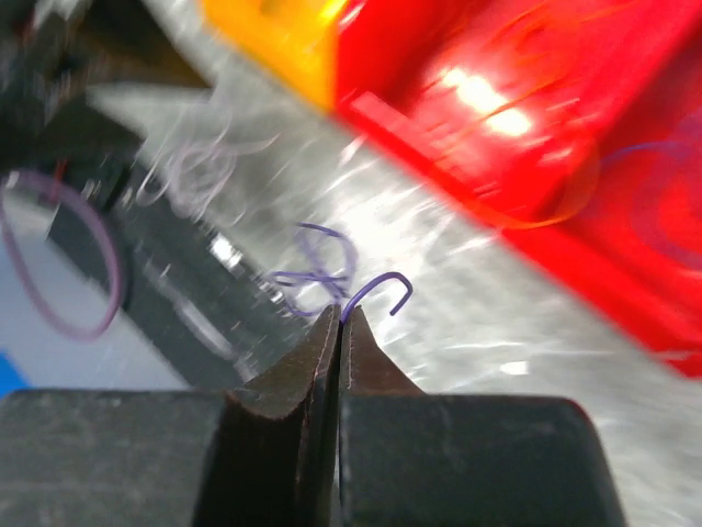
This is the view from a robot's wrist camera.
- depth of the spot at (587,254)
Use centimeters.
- Roughly 21.0 cm.
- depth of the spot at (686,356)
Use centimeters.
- Roughly 20.3 cm.
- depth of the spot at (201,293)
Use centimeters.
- Roughly 34.8 cm.
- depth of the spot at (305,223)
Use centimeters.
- Roughly 31.3 cm.
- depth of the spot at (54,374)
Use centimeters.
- Roughly 41.7 cm.
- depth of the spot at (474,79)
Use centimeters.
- Roughly 26.4 cm.
